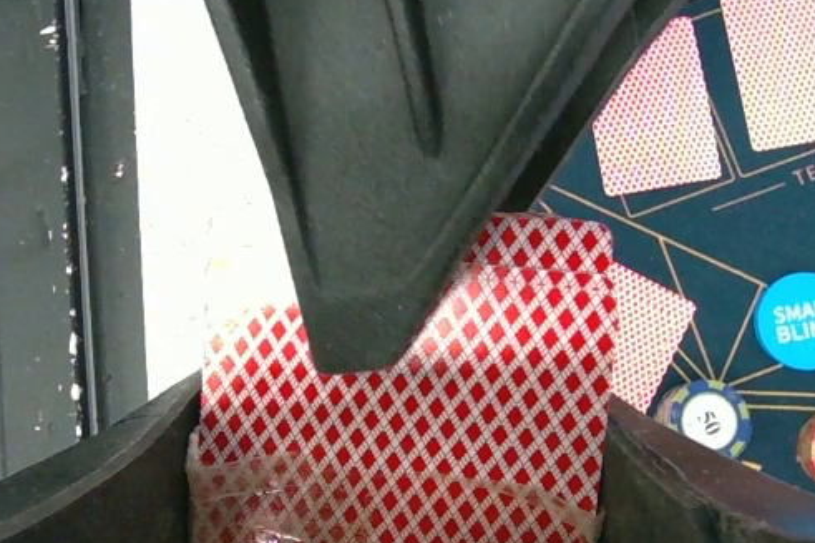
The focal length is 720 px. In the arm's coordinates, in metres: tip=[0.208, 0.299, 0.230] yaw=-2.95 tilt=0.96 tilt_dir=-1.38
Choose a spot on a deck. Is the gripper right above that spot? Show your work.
Deck: pixel (412, 417)
Going straight down, the gripper lands at: (388, 380)
Error right in the picture ≈ 0.004 m
Error up in the picture ≈ -0.004 m
Picture right, in the arm's axes = (cos(yaw), sin(yaw)) = (cos(-2.95), sin(-2.95)) = (-0.982, -0.190)
Picture up, in the arm's axes = (-sin(yaw), cos(yaw)) = (0.190, -0.982)
Move = error right × picture right + error up × picture up = 0.004 × (-0.982, -0.190) + (-0.004) × (0.190, -0.982) = (-0.005, 0.003) m
New position = tip + move = (0.208, 0.299) + (-0.005, 0.003) = (0.203, 0.302) m
Distance to move = √((-0.005)² + 0.003²) = 0.006 m
Lined up (within 0.02 m)? 0.006 < 0.02, so yes
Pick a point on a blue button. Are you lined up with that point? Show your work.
Blue button: pixel (804, 321)
Going straight down, the gripper lands at: (388, 380)
Error right in the picture ≈ 0.211 m
Error up in the picture ≈ 0.019 m
Picture right, in the arm's axes = (cos(yaw), sin(yaw)) = (cos(-2.95), sin(-2.95)) = (-0.982, -0.190)
Picture up, in the arm's axes = (-sin(yaw), cos(yaw)) = (0.190, -0.982)
Move = error right × picture right + error up × picture up = 0.211 × (-0.982, -0.190) + 0.019 × (0.190, -0.982) = (-0.204, -0.059) m
New position = tip + move = (0.208, 0.299) + (-0.204, -0.059) = (0.004, 0.240) m
Distance to move = √((-0.204)² + (-0.059)²) = 0.212 m
Lined up (within 0.02 m)? 0.212 ≥ 0.02, so no
